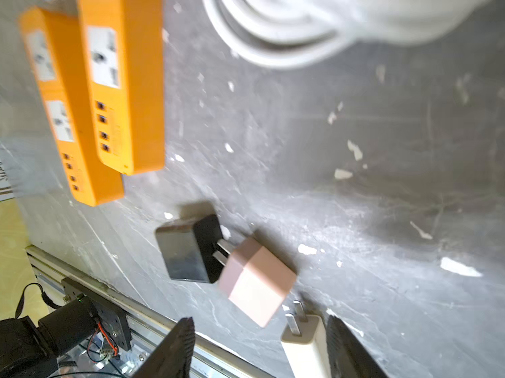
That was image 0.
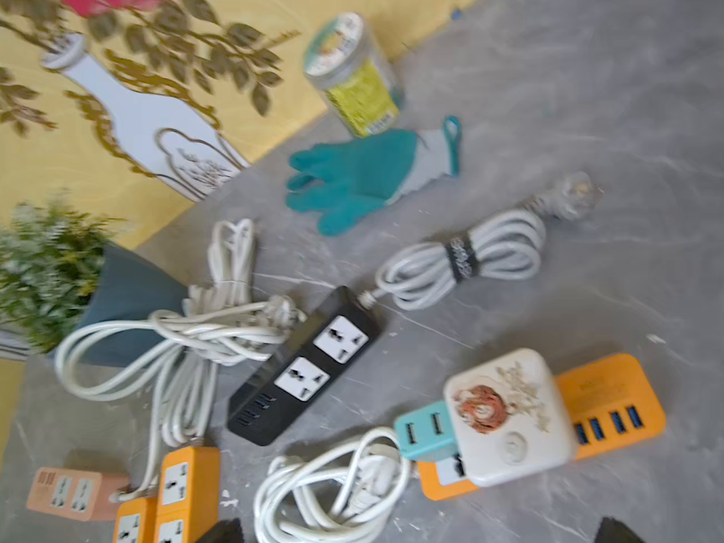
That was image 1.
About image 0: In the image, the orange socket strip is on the left.
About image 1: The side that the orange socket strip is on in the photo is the right.
